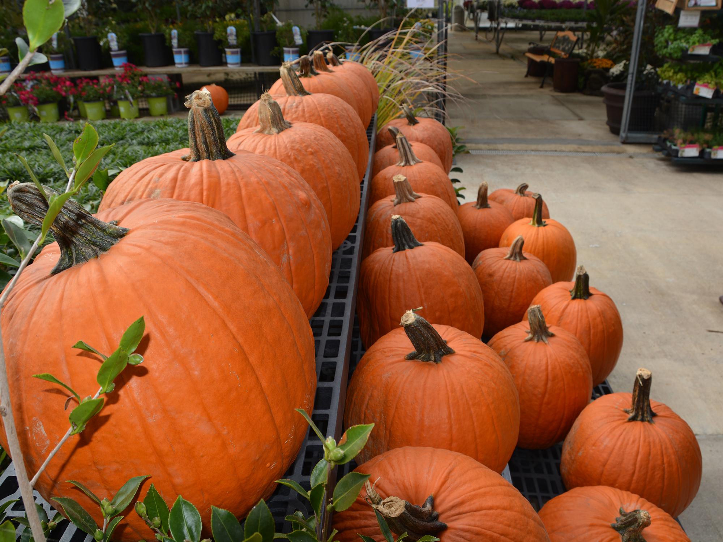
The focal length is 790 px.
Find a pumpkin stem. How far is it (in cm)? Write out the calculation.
Location: (65, 225)
Edge pixels: (7, 189), (107, 250)
Apparent size = sqrt((107 - 7)^2 + (250 - 189)^2) = 117 px
Actual size: about 13.0 cm
Distance = focal length * actual size / apparent size = 790 * 13.0 / 117 = 87.8 cm
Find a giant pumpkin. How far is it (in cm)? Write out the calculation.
Location: (240, 198)
Edge pixels: (167, 153), (329, 255)
Apparent size = sqrt((329 - 167)^2 + (255 - 153)^2) = 191 px
Actual size: about 29.9 cm
Distance = focal length * actual size / apparent size = 790 * 29.9 / 191 = 123.7 cm
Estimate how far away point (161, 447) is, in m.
0.871
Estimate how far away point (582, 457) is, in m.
1.525
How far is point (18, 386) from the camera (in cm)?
84.2
